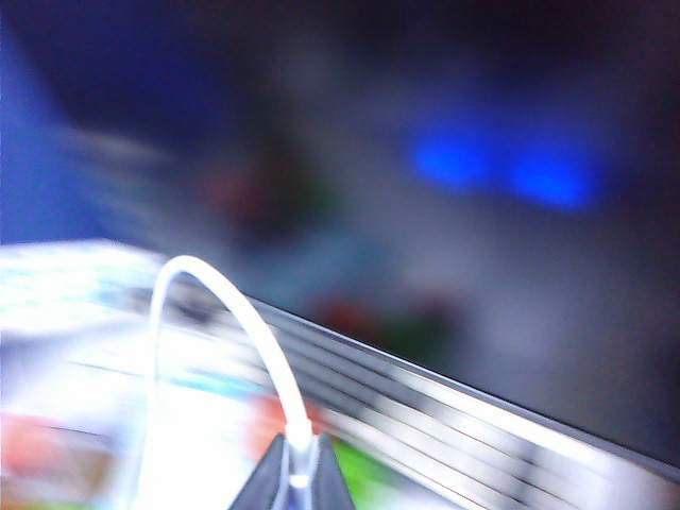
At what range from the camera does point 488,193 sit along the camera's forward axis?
24.5cm

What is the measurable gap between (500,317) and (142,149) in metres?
0.291

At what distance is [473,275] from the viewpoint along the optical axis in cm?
29.9

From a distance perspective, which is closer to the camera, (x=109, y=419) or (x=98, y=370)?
(x=109, y=419)

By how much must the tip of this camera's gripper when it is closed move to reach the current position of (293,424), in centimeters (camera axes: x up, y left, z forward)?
(0.3, 0.1, 0.0)

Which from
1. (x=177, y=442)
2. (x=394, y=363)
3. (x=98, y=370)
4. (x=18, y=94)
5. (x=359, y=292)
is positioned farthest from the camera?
(x=98, y=370)

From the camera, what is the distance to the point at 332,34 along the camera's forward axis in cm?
21.7

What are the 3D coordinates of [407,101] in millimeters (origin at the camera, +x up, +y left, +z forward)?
(71, -29, 226)

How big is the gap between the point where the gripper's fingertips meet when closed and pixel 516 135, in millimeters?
170

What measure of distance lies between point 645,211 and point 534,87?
76 mm

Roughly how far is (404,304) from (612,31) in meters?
0.230

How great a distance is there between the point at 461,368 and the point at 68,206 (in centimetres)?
62.5

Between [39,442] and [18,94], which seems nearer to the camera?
[39,442]

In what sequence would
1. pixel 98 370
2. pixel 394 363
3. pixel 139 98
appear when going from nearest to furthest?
1. pixel 139 98
2. pixel 394 363
3. pixel 98 370

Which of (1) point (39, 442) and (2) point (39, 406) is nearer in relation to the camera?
(1) point (39, 442)

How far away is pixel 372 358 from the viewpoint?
0.587 meters

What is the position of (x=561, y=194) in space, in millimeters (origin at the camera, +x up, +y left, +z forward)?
(27, -100, 226)

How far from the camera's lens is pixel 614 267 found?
24.4 cm

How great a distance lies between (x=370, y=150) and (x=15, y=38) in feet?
0.911

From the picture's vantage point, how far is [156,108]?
32.2 centimetres

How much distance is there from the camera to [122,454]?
1.803 ft

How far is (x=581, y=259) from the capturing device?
250mm

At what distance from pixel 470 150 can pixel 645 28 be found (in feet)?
0.279

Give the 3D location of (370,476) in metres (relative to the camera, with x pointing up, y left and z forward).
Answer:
(-0.228, -0.025, 0.496)

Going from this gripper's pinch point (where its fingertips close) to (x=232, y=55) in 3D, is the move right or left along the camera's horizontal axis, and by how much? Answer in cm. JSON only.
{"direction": "left", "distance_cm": 5.1}

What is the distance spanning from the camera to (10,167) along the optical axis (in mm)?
632

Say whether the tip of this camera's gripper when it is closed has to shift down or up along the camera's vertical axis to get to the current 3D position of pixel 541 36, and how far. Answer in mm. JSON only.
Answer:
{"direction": "up", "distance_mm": 117}
